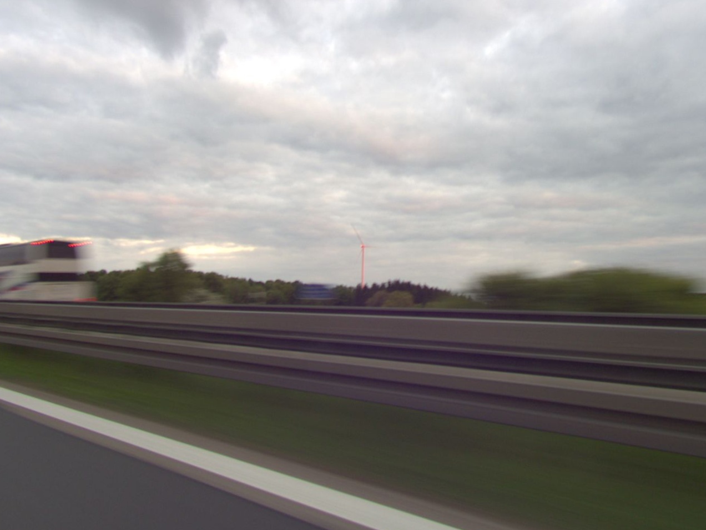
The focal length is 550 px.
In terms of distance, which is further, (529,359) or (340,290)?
(340,290)

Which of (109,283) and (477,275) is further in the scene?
(109,283)

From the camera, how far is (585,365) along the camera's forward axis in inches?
213

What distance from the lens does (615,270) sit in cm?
2283

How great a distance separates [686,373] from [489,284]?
16918mm

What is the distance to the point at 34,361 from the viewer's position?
10358 mm

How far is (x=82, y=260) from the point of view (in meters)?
26.7

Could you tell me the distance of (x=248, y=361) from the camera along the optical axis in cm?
1214

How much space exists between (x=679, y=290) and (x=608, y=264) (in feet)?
10.5

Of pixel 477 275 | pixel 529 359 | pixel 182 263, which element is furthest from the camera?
pixel 182 263

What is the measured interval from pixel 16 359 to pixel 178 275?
30253 millimetres

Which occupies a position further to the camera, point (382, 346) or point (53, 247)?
point (53, 247)

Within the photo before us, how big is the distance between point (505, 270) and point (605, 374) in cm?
1694

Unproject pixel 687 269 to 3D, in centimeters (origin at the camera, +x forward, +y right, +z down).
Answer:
(2213, 1356, 20)

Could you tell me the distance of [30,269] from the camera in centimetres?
2764

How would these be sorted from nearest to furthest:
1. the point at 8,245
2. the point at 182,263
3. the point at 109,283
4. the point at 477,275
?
the point at 477,275
the point at 109,283
the point at 8,245
the point at 182,263

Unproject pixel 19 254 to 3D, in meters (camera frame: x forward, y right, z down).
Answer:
(28.64, -16.98, -0.51)

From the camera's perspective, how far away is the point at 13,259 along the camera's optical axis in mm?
29317

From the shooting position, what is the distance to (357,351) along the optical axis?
24.9ft

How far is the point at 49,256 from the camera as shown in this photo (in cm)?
2708

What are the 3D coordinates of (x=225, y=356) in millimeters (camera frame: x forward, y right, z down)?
(13013, -2983, 2084)

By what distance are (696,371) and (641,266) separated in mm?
19782

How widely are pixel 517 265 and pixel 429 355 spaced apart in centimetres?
1534
